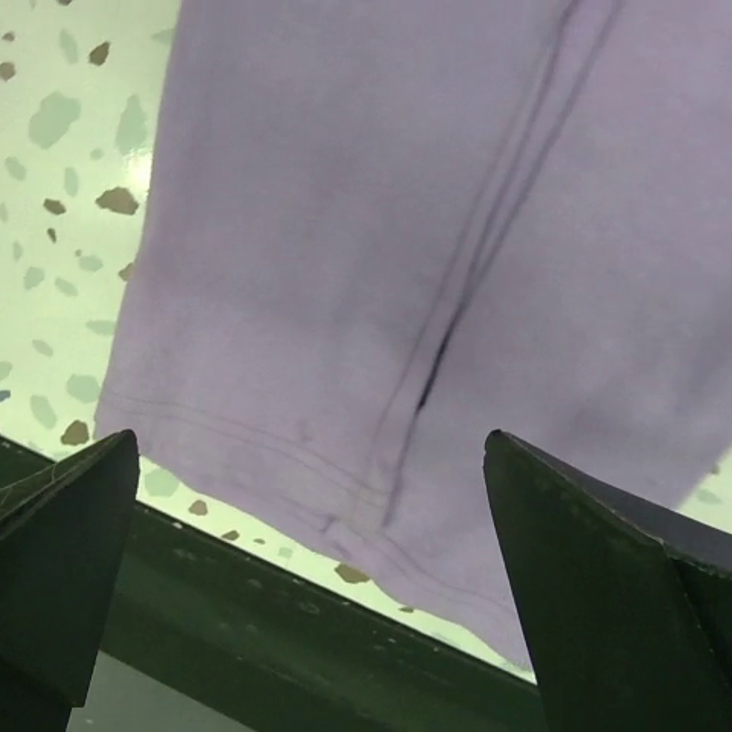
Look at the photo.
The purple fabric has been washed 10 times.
Which do the jaws come closer to, the large lavender-purple t-shirt near 426,185 or the dark metal rail near 199,609? Answer: large lavender-purple t-shirt
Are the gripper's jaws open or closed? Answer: Open
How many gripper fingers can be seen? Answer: Two
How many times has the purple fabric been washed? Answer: 10 times
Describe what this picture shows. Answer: A piece of light purple fabric with stitched seams lies on a pale speckled surface with a dark edge, seen between two dark gripper fingers.
